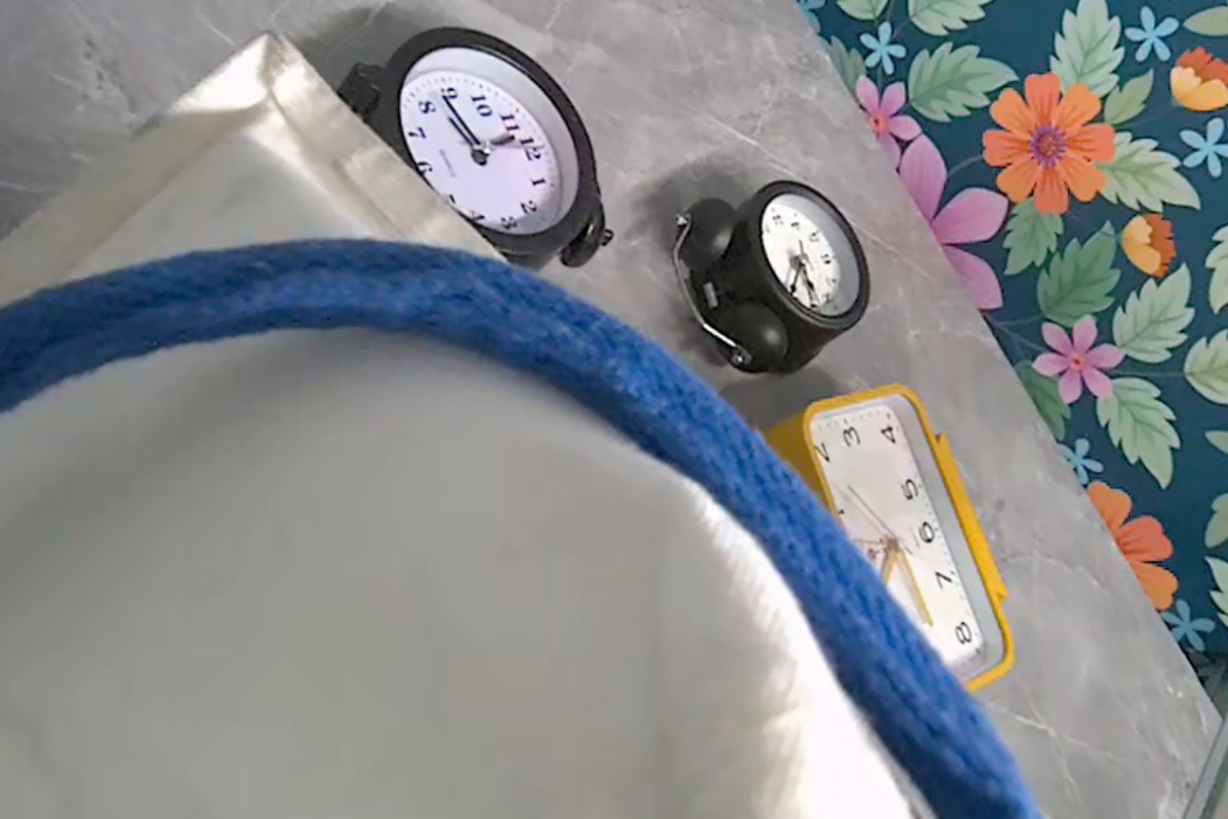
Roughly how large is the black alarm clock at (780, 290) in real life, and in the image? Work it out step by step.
True span ≈ 8.3 cm
Edges: (749, 196), (805, 364)
Span in the image = √((805 - 749)² + (364 - 196)²) = 177 px
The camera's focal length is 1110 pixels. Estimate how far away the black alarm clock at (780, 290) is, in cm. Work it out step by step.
Depth = focal length · true span / span in the image = 1110 · 8.3 / 177 = 52.1 cm
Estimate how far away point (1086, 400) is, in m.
0.763
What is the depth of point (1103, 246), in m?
0.720
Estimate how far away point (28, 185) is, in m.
0.384
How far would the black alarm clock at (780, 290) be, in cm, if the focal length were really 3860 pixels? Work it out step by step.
Depth = focal length · true span / span in the image = 3860 · 8.3 / 177 = 181.0 cm
